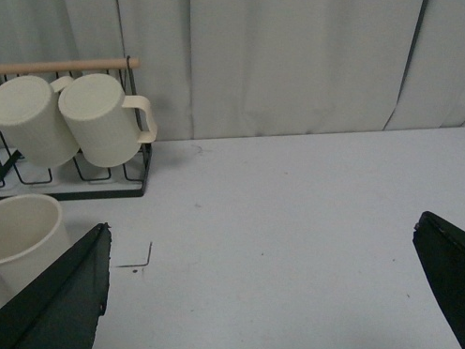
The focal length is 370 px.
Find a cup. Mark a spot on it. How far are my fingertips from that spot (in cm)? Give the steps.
Where the fingertips would meet: pixel (246, 225), depth ≈ 10.0 cm
Cup: pixel (97, 109), depth ≈ 42.0 cm
Ahead = object depth - fingertip depth = 42.0 - 10.0 = 32.0 cm
Right of the fingertips ≈ -14.3 cm
Down from the fingertips ≈ -5.9 cm
Distance = √(ahead² + right² + down²) = √(32.0² + (-14.3)² + (-5.9)²) = 35.5 cm
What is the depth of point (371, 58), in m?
0.555
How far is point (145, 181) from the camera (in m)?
0.541
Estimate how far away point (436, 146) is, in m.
0.608
